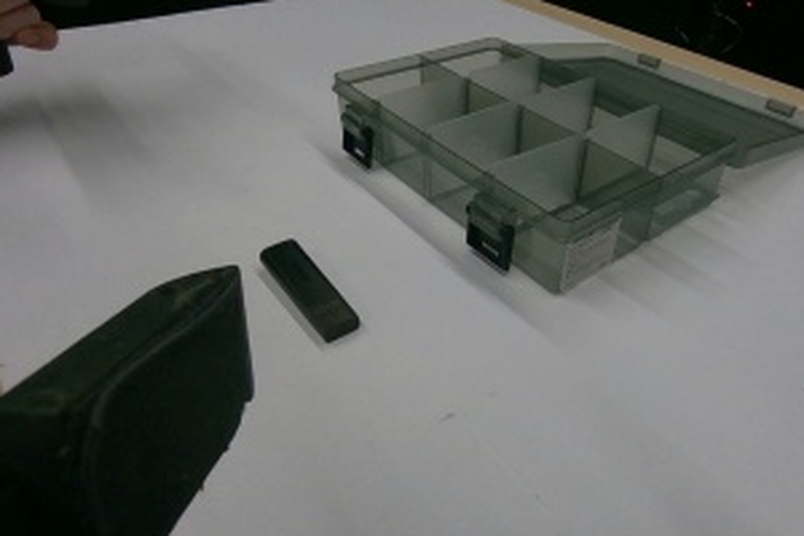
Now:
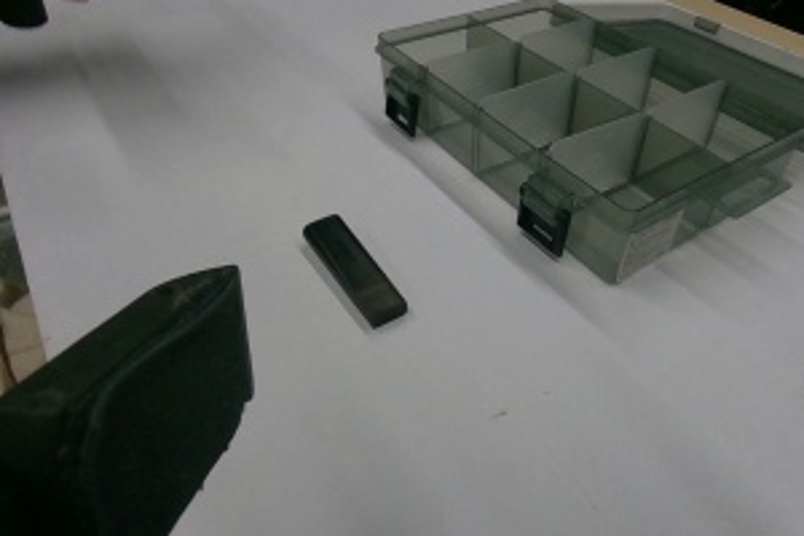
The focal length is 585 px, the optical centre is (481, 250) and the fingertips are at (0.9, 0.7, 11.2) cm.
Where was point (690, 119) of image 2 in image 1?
[628, 141]
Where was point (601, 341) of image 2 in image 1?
[546, 347]
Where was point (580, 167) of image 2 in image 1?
[523, 186]
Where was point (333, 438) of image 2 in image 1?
[286, 445]
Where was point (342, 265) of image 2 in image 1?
[297, 285]
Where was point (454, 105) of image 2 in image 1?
[405, 135]
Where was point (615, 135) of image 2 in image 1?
[555, 156]
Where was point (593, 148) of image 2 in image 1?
[535, 168]
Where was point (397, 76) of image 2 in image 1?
[352, 111]
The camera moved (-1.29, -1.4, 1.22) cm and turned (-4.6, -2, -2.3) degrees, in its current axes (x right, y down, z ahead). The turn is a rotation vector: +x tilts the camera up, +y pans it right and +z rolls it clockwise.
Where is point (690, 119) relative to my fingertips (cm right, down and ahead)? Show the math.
Same point in image 1: (628, 141)
Lens distortion: small
With the camera's turn undone = (628, 141) rotated by (4.6, 2, 2.3) degrees = (658, 97)
Disparity in x = 658 - 690 = -32 px
Pixels from centre = 658 - 481 = 177 px
Depth = (focal length * move right - pixels from centre * move ahead) / disparity = (585 * (-1.29) - 177 * 1.22) / (-32) = (-754.65 - 215.94) / (-32) = -970.59 / (-32) = 30.3 cm
Right of the camera = (x - centre x) * depth / focal length = (690 - 481) * 30.3 / 585 = 10.8 cm
Down from the camera = (y - centre y) * depth / focal length = (119 - 250) * 30.3 / 585 = -6.8 cm
From the fingertips = (right, down, depth) - fingertips = (10.8, -6.8, 30.3) - (0.9, 0.7, 11.2) = (9.9, -7.5, 19.1) cm
Between the fingers? no
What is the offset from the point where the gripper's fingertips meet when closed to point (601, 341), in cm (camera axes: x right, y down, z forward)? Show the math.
Same point in image 1: (546, 347)
Lens distortion: small
With the camera's turn undone = (546, 347) rotated by (4.6, 2, 2.3) degrees = (563, 303)
Disparity in x = 563 - 601 = -38 px
Pixels from centre = 563 - 481 = 82 px
Depth = (focal length * move right - pixels from centre * move ahead) / disparity = (585 * (-1.29) - 82 * 1.22) / (-38) = (-754.65 - 100.04) / (-38) = -854.69 / (-38) = 22.5 cm
Right of the camera = (x - centre x) * depth / focal length = (601 - 481) * 22.5 / 585 = 4.6 cm
Down from the camera = (y - centre y) * depth / focal length = (341 - 250) * 22.5 / 585 = 3.5 cm
From the fingertips = (right, down, depth) - fingertips = (4.6, 3.5, 22.5) - (0.9, 0.7, 11.2) = (3.7, 2.8, 11.3) cm
Between the fingers? no
